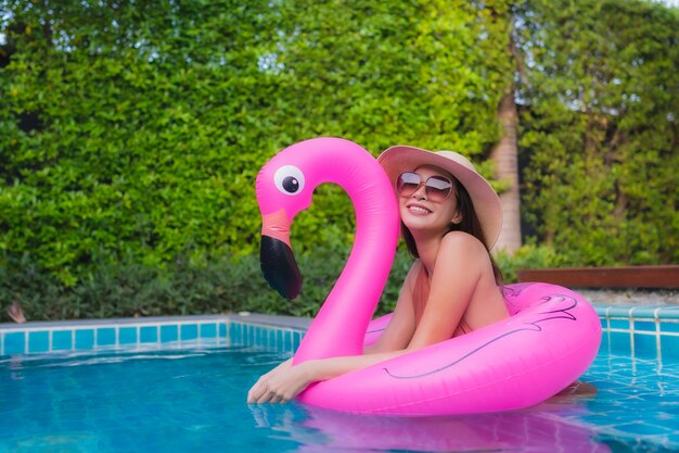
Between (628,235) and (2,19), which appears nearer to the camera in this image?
(2,19)

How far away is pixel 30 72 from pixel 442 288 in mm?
4951

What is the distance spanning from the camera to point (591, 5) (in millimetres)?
8102

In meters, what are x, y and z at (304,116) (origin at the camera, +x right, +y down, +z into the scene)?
(-0.33, -1.03, 7.21)

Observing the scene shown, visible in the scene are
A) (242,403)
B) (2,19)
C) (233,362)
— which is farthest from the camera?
(2,19)

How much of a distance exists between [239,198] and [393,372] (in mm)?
4462

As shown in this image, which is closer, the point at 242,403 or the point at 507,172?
the point at 242,403

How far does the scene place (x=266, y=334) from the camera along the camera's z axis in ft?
17.6

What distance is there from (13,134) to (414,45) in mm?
3775

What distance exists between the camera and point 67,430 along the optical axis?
2.66 meters

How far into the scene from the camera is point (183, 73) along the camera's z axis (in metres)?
6.81

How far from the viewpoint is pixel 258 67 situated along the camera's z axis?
7.08 metres

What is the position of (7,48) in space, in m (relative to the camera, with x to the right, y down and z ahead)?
(-2.86, -1.53, 6.59)

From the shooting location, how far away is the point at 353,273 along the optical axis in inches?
124

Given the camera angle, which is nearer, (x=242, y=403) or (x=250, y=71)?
(x=242, y=403)

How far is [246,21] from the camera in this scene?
7090mm

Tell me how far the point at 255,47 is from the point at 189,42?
0.61m

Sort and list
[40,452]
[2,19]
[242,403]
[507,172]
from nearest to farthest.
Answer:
[40,452], [242,403], [2,19], [507,172]

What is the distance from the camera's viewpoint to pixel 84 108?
6.59 meters

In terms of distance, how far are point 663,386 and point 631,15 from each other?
5.95 m

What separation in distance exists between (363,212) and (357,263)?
0.70ft

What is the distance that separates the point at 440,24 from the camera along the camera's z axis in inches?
297

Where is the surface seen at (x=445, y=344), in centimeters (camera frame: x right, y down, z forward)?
(39, 43, 280)
